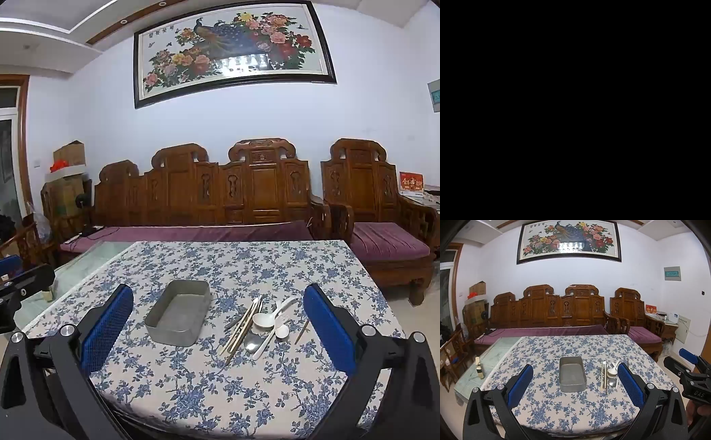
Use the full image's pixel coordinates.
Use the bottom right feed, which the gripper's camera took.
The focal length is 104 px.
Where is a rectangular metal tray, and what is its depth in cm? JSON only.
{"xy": [572, 386], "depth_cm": 39.5}
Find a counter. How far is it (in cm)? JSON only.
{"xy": [545, 406], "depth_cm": 33.4}
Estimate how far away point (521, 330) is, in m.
1.449
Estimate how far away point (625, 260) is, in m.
1.319
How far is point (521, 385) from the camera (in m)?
0.080
